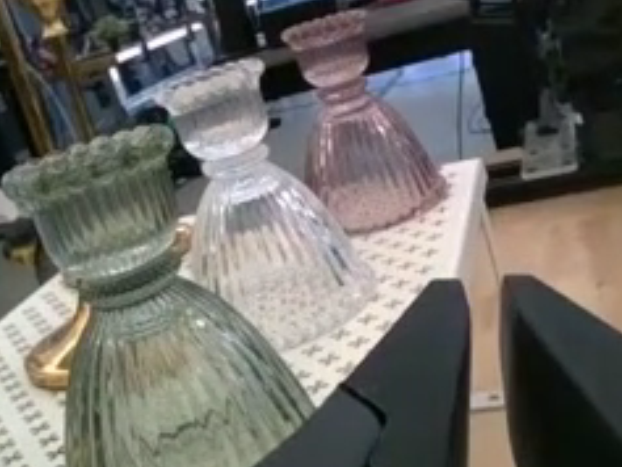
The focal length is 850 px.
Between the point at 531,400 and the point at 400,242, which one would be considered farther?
the point at 400,242

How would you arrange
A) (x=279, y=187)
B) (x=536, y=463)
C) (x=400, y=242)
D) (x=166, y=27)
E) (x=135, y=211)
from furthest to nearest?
(x=166, y=27) → (x=400, y=242) → (x=279, y=187) → (x=135, y=211) → (x=536, y=463)

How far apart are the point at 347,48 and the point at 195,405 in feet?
0.682

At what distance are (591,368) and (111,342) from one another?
0.137 meters

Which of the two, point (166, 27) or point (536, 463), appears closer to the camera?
point (536, 463)

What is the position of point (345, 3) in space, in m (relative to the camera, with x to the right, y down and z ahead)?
(0.050, -0.325, 1.182)

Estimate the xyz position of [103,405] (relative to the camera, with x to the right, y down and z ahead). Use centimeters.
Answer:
(-4.4, 3.7, 19.3)

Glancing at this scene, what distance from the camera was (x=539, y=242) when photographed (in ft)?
2.159

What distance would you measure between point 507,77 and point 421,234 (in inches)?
31.38

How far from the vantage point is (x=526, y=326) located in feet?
0.292

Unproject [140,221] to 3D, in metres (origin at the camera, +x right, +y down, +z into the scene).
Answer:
(-0.037, -0.003, 0.190)

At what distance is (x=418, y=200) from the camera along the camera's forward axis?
1.206ft

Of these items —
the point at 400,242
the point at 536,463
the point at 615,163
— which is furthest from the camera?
the point at 615,163

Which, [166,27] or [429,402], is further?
[166,27]

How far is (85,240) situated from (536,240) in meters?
0.530

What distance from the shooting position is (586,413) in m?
0.070

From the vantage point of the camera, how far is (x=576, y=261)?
0.608 metres

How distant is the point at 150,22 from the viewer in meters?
5.425

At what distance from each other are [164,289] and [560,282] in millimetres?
437

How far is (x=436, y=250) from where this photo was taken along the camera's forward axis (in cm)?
32.7

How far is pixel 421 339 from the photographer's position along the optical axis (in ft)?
0.281

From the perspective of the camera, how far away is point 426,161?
384 mm

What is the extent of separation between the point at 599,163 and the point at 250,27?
62.6 cm
